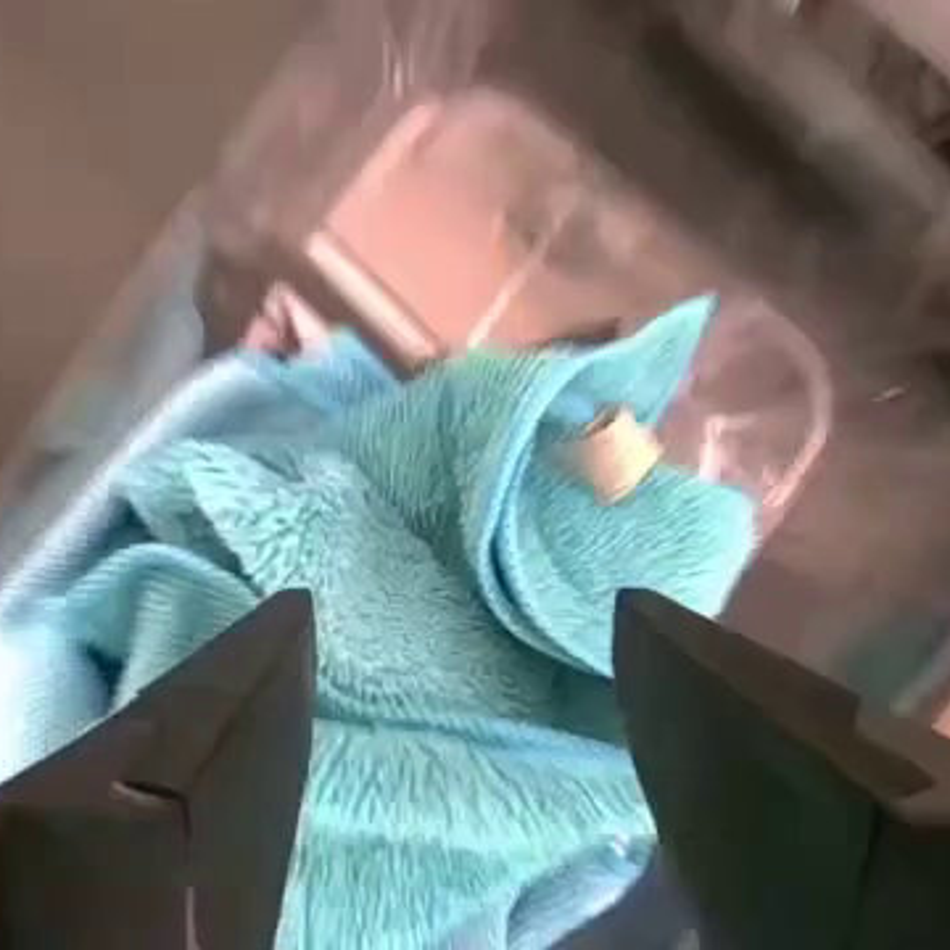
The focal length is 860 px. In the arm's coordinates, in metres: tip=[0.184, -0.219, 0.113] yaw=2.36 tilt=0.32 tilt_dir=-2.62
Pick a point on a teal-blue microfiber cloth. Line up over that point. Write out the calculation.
Teal-blue microfiber cloth: pixel (378, 492)
Where the gripper would land: (412, 559)
Offset right in the image ≈ -0.007 m
Offset up in the image ≈ 0.013 m
Image right, in the arm's axes = (cos(yaw), sin(yaw)) = (cos(2.36), sin(2.36)) = (-0.710, 0.704)
Image up, in the arm's axes = (-sin(yaw), cos(yaw)) = (-0.704, -0.710)
Move = offset right × image right + offset up × image up = -0.007 × (-0.710, 0.704) + 0.013 × (-0.704, -0.710) = (-0.004, -0.014) m
Goal = tip + move = (0.184, -0.219) + (-0.004, -0.014) = (0.180, -0.233) m
Length of the move = √((-0.004)² + (-0.014)²) = 0.015 m
Lined up already (within 0.02 m)? 0.015 < 0.02, so yes
